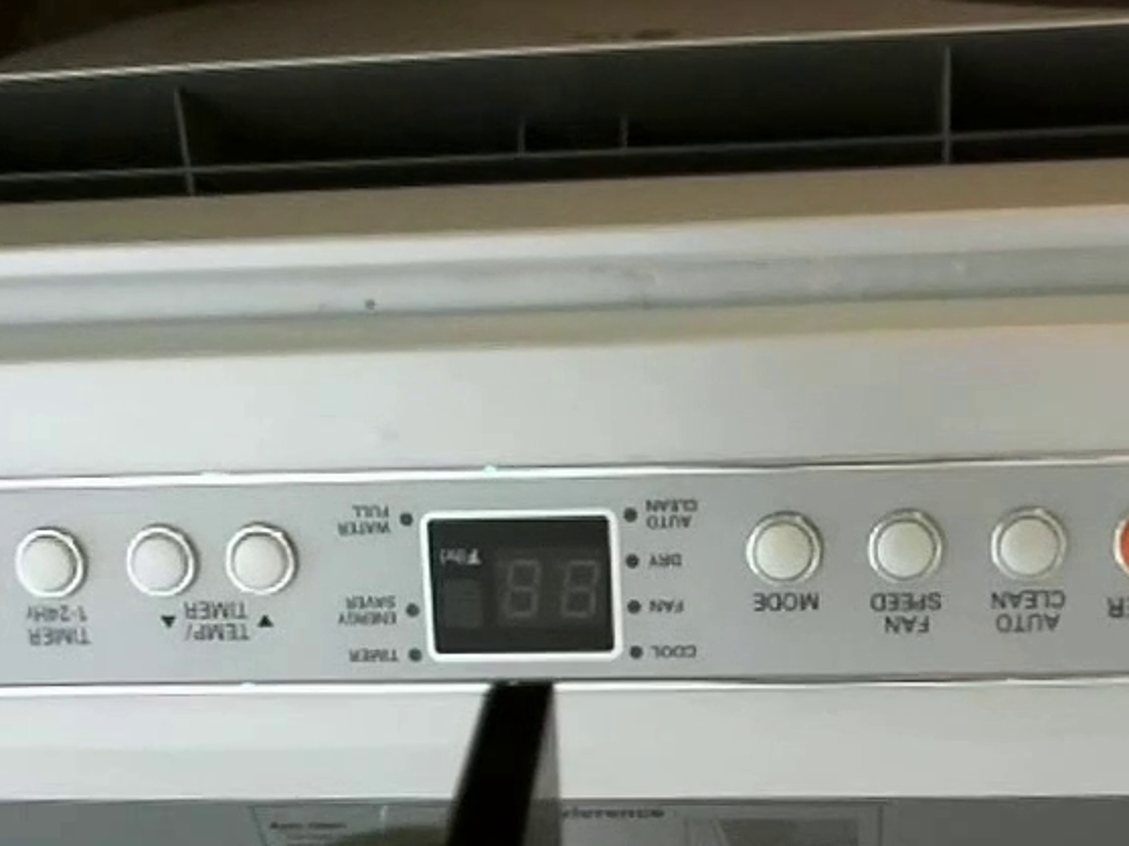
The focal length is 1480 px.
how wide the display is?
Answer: 4.1 centimetres
